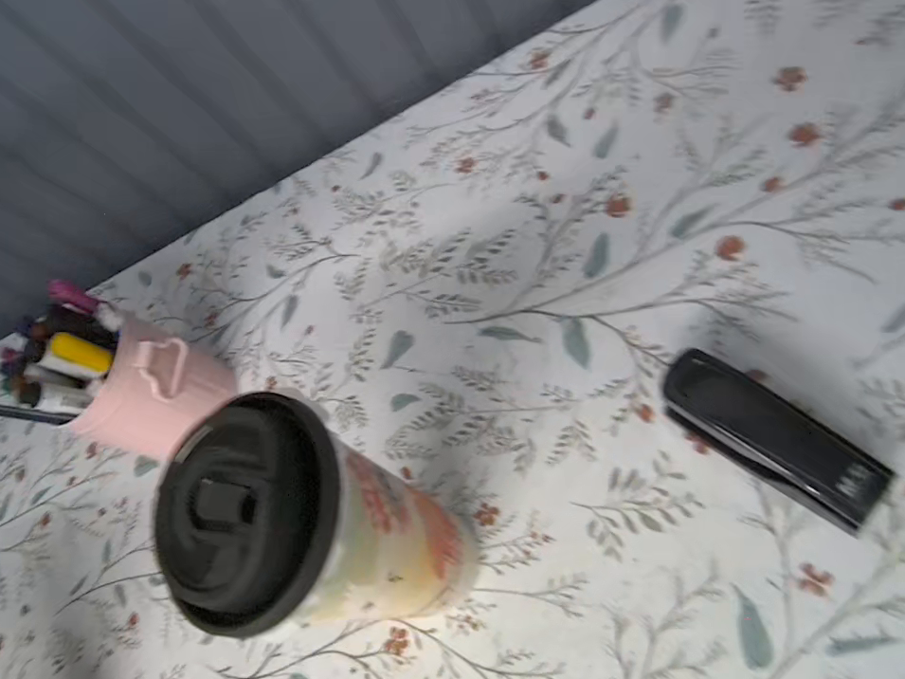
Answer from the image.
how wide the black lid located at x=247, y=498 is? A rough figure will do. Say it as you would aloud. three inches
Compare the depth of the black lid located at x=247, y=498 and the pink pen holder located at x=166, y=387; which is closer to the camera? the black lid
